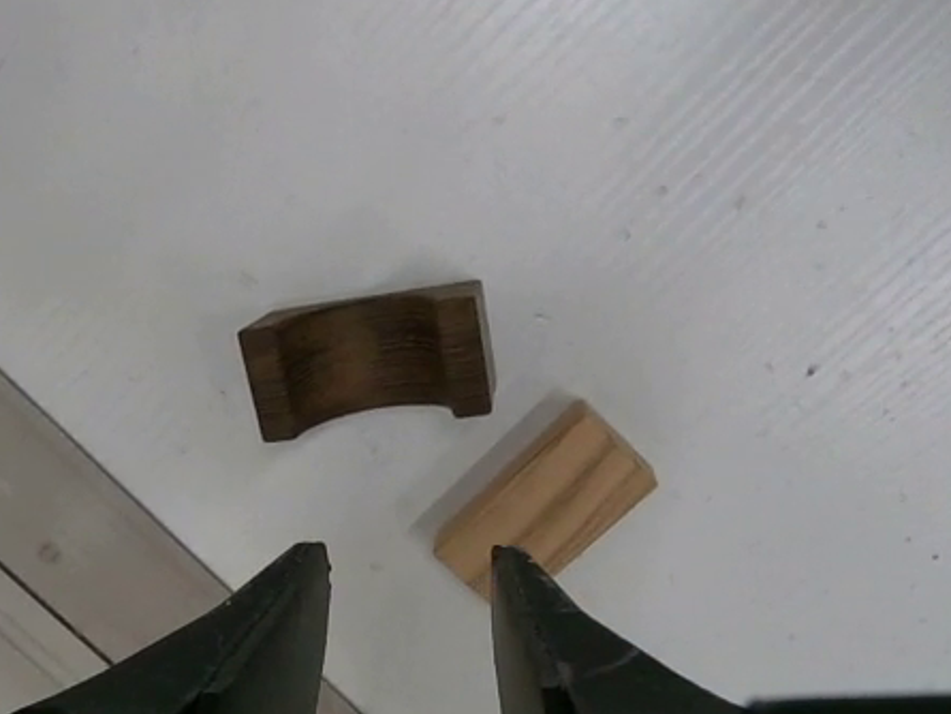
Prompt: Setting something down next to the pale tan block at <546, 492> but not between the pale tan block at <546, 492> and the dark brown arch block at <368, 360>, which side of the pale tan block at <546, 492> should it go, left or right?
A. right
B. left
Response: A

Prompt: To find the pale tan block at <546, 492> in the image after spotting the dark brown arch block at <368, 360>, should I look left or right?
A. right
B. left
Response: A

